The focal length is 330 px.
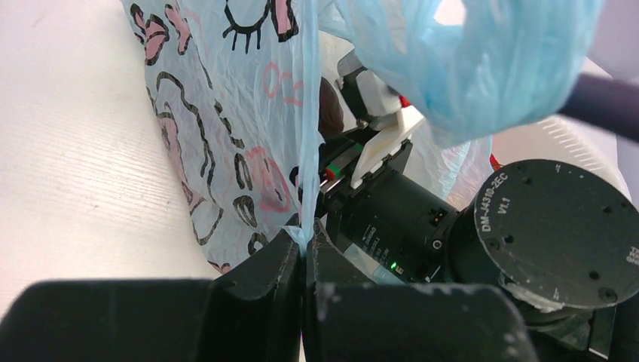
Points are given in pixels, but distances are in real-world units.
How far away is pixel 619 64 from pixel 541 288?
1009 millimetres

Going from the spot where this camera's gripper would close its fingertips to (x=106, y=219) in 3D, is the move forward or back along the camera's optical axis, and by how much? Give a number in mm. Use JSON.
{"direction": "forward", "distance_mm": 141}

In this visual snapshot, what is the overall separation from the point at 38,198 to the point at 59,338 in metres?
0.320

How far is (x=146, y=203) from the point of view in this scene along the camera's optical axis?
1.004 ft

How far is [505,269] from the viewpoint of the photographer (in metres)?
0.106

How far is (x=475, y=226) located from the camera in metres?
0.114

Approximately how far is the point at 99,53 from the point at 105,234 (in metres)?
0.170

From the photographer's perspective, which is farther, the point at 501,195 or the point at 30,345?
the point at 501,195

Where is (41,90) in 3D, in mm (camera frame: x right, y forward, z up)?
(-241, 282, 83)

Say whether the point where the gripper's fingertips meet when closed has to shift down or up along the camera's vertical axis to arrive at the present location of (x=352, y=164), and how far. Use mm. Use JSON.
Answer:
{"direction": "up", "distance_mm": 28}

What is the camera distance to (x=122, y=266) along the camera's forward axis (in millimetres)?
291

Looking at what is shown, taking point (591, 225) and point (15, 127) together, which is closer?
point (591, 225)

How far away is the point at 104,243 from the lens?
0.941 ft

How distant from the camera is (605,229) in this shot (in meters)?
0.106

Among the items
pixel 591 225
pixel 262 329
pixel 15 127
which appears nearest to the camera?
pixel 262 329

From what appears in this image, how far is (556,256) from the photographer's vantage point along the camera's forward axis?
0.105 meters

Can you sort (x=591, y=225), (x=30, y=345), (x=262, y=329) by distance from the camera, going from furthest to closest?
(x=591, y=225), (x=262, y=329), (x=30, y=345)

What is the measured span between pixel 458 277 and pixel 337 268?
8.1cm

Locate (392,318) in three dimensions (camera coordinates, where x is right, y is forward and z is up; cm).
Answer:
(0.7, 3.0, -1.3)

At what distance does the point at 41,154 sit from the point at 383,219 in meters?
0.292

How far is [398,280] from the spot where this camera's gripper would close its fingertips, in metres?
0.091

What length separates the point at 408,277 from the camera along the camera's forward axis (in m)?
0.184

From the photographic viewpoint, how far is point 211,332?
3.6 centimetres

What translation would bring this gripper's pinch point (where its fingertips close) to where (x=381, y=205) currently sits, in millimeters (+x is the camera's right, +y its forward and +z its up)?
(42, 40, 5)

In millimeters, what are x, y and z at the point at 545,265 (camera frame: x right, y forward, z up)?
(74, 104, -26)

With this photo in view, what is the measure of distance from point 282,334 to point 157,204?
0.279m

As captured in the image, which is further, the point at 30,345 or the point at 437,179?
the point at 437,179
